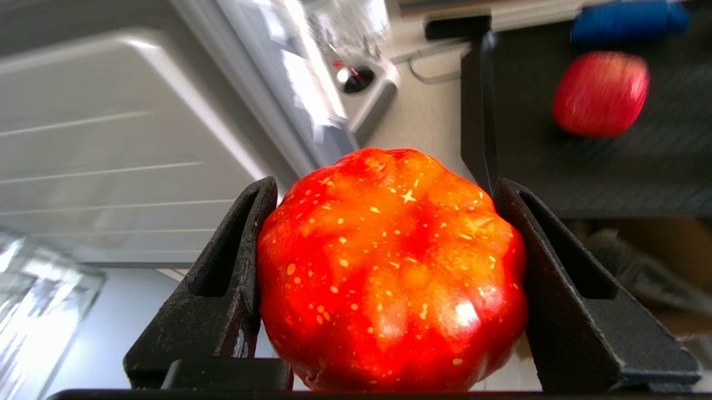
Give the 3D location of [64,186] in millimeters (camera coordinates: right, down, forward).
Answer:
(-273, -14, 331)

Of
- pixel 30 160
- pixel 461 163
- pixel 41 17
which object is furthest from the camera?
pixel 461 163

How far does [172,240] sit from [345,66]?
0.316 meters

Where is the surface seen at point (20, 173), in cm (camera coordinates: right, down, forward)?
(-29.9, -2.5, 31.5)

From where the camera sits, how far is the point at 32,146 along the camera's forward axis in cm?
27.9

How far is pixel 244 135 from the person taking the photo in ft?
0.866

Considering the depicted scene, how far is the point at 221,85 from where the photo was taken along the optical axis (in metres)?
0.225

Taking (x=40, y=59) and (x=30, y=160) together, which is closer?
(x=40, y=59)

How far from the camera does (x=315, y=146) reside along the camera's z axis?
29.0 centimetres

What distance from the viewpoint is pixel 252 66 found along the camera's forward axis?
8.54 inches

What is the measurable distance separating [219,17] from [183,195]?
0.187m

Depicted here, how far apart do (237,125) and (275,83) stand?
45 millimetres

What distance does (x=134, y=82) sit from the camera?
216 mm

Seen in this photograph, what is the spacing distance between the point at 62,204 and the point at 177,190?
0.146 metres

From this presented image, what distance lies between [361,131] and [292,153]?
7.59 inches

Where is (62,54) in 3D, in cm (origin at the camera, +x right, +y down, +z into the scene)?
(-16.9, -8.4, 20.3)

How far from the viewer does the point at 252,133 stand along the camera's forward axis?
26.3 cm

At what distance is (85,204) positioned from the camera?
359mm

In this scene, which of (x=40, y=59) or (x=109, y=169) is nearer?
(x=40, y=59)

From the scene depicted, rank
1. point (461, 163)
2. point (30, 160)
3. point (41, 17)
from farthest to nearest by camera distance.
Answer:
point (461, 163), point (30, 160), point (41, 17)

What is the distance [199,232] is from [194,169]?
5.25 inches

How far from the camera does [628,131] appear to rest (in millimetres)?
388

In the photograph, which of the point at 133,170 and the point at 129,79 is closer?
the point at 129,79
